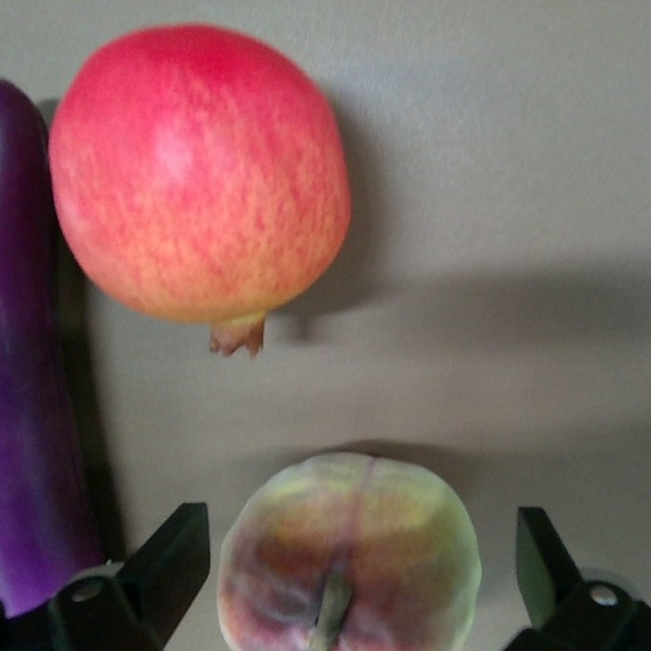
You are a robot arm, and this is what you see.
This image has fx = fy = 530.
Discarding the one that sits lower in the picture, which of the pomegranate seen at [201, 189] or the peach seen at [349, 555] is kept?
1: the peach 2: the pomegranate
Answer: 2
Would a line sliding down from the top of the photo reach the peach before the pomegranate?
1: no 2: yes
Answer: 1
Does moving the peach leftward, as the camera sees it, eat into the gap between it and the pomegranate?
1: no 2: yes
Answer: 2
